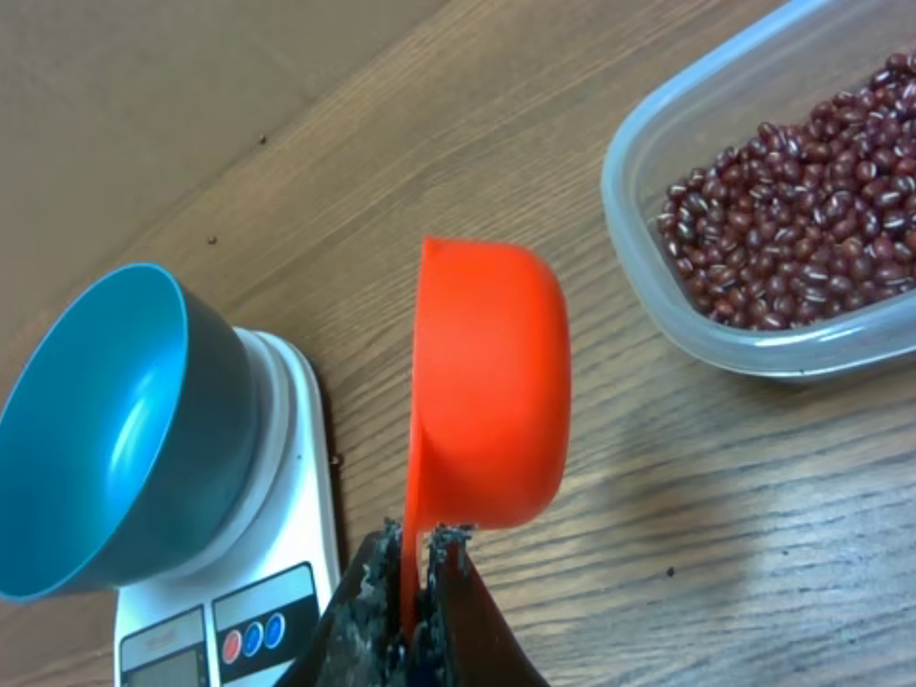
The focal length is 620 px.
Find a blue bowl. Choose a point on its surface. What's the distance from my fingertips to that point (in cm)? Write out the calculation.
Where the fingertips would meet: pixel (426, 568), depth ≈ 9.5 cm
Blue bowl: pixel (117, 460), depth ≈ 36.8 cm
Forward = object depth - fingertip depth = 36.8 - 9.5 = 27.3 cm
Right of the fingertips ≈ -18.5 cm
Down from the fingertips ≈ 3.7 cm
Straight-line distance = √(forward² + right² + down²) = √(27.3² + (-18.5)² + 3.7²) = 33.2 cm
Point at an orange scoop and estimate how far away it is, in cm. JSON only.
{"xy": [491, 355], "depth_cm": 9.4}
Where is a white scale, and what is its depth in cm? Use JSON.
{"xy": [214, 621], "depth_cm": 30.5}
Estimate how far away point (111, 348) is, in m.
0.365
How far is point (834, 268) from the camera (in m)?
0.187
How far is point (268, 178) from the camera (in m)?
0.497
